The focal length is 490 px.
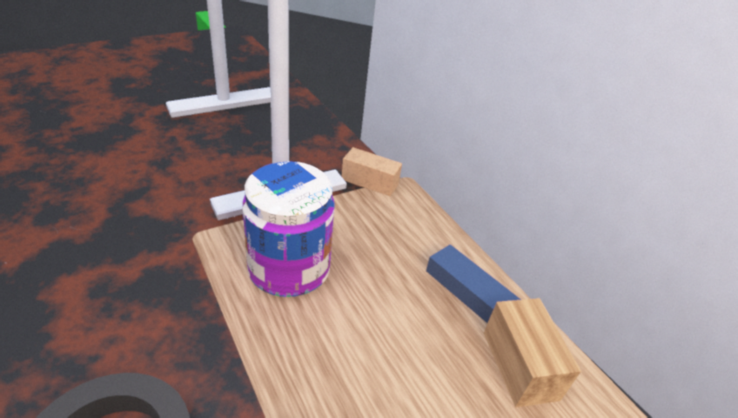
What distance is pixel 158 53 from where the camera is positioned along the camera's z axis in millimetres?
850

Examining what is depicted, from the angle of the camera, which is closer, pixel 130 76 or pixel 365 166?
pixel 365 166

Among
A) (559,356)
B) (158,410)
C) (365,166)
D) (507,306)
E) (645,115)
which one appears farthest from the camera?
(645,115)

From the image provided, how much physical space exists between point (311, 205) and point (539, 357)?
0.224 m

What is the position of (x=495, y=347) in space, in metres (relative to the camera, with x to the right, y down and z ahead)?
(0.115, 0.126, 0.440)

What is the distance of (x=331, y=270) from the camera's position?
19.89 inches

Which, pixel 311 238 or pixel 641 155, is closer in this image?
pixel 311 238

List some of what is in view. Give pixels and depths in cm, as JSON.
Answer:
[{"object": "block", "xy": [530, 353], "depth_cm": 39.6}, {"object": "box", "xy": [371, 171], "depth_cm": 59.9}, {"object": "jar", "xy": [288, 227], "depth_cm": 41.3}]

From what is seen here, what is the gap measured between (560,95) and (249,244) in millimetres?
587

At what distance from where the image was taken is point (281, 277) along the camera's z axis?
447 millimetres

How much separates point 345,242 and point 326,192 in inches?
4.81

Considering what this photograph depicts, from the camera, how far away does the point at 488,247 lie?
3.433 feet

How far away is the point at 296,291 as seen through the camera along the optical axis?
1.518ft

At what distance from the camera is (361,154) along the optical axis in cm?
61.4

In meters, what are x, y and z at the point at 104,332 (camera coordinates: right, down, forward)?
(-0.230, 0.107, 0.423)

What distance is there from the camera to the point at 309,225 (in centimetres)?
41.8

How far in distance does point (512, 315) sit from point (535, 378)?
0.193 ft

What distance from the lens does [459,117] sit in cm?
100.7
